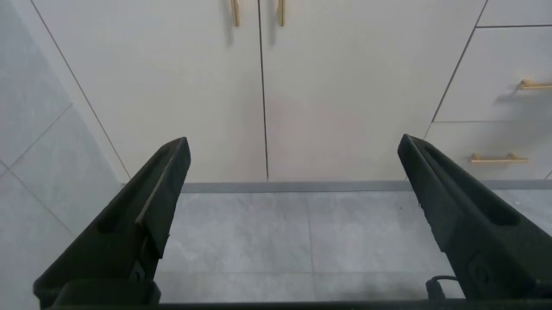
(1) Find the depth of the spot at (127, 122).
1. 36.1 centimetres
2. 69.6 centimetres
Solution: 2
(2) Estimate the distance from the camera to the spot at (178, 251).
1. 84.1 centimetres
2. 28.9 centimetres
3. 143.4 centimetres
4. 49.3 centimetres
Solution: 1
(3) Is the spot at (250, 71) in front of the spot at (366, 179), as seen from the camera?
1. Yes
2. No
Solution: 1
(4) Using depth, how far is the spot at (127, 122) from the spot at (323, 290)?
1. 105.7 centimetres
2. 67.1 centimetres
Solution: 2
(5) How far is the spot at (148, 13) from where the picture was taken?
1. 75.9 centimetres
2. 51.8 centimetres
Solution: 2
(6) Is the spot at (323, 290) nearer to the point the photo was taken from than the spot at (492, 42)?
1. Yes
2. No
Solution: 2
